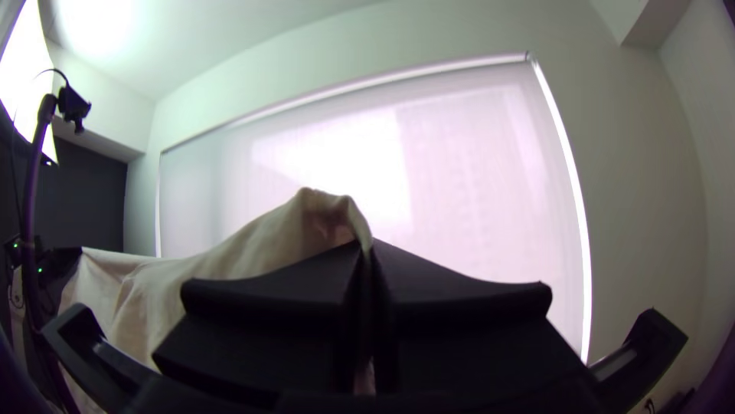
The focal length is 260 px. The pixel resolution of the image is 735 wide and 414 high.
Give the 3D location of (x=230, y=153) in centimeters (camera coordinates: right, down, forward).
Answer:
(-58.5, -9.4, 101.1)

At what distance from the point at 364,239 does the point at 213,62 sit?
158.6cm

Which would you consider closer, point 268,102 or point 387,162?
point 387,162

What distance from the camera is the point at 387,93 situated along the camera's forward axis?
2.894 feet

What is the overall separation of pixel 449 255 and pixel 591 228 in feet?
1.667

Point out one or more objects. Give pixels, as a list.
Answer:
- t-shirt [252,238]

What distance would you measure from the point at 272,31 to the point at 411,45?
0.705 meters

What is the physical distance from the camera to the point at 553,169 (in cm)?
70.6

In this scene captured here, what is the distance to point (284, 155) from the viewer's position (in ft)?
3.068

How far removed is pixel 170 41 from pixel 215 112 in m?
0.576

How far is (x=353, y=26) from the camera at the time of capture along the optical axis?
1013mm

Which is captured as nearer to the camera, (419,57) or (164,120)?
(419,57)

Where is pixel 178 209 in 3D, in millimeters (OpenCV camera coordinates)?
(-954, 170, 1062)

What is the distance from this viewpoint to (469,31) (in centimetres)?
86.3

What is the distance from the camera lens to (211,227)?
0.971 metres

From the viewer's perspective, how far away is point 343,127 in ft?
2.940

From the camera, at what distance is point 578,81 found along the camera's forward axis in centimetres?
71.0

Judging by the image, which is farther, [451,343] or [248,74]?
[248,74]
